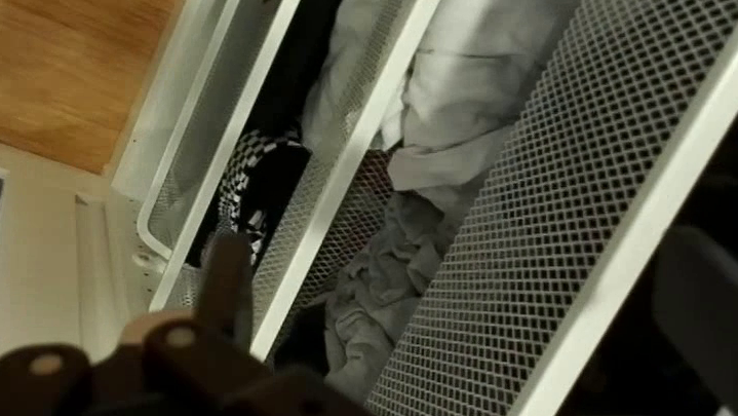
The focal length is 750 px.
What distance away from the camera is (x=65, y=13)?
90.3 centimetres

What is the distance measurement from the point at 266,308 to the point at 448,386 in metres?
0.154

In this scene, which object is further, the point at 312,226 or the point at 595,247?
the point at 312,226

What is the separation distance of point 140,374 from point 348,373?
0.376m

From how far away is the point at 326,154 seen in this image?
0.488m

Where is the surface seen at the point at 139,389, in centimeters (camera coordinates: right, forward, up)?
(-3.4, 11.2, -2.7)

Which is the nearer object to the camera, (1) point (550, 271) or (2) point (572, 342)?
(2) point (572, 342)

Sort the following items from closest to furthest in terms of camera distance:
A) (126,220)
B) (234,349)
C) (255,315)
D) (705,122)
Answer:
(234,349) < (705,122) < (255,315) < (126,220)

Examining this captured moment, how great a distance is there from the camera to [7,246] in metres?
0.734

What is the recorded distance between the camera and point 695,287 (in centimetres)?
14.9

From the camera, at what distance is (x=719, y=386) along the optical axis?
0.142 meters

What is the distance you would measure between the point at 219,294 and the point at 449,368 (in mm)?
201

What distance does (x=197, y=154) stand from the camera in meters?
0.751

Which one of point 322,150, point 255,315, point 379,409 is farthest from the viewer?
point 322,150

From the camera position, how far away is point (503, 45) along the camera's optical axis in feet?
1.352

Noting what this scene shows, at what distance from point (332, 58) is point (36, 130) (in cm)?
53.8

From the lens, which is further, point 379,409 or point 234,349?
point 379,409

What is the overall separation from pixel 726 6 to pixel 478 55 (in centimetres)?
18.1

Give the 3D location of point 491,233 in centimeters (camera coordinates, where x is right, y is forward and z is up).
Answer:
(5.2, 33.1, -1.1)

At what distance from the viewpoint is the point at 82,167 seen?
0.991 metres

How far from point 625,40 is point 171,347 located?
0.763ft

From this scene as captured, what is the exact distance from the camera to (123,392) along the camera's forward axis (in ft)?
0.364

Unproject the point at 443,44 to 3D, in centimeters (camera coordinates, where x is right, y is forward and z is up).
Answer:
(4.0, 40.7, 8.8)
